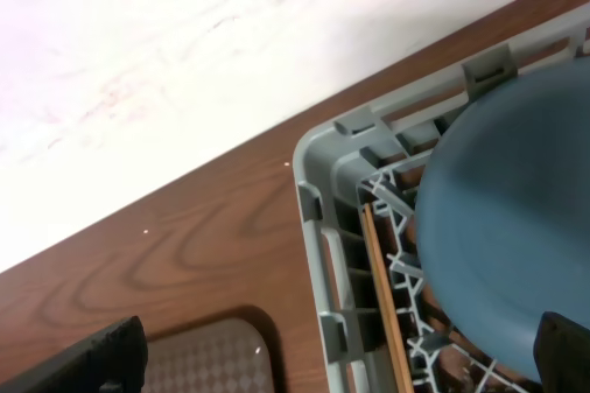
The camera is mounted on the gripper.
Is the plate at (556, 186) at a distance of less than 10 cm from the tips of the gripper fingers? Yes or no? no
